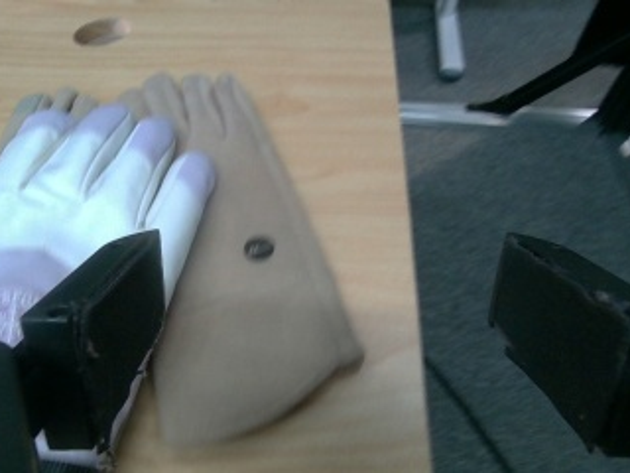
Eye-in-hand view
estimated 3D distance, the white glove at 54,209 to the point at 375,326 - 15.1cm
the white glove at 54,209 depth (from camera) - 17.8cm
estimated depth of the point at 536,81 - 118.0cm
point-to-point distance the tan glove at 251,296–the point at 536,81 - 124.6cm
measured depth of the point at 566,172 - 113.7cm
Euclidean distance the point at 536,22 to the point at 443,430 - 149.4cm
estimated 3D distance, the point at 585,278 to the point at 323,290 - 12.8cm
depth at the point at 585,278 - 7.5cm
